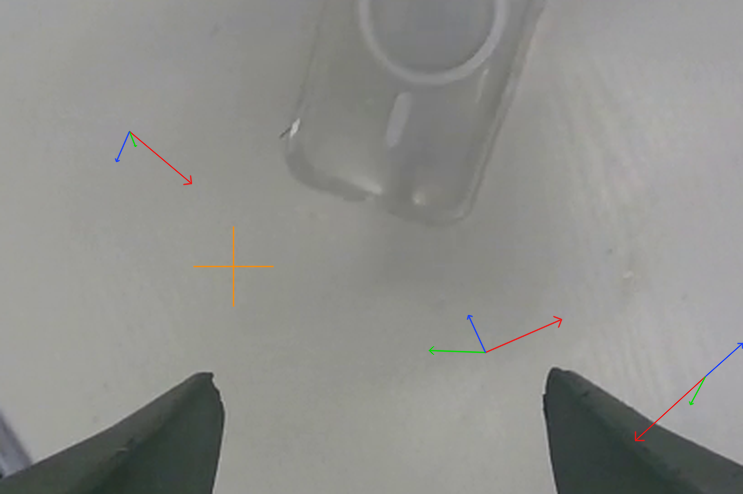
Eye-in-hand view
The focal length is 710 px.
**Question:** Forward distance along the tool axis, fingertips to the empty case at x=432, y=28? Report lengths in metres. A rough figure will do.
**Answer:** 0.16

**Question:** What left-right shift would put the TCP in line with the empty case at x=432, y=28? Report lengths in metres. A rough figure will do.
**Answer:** 0.02 to the right

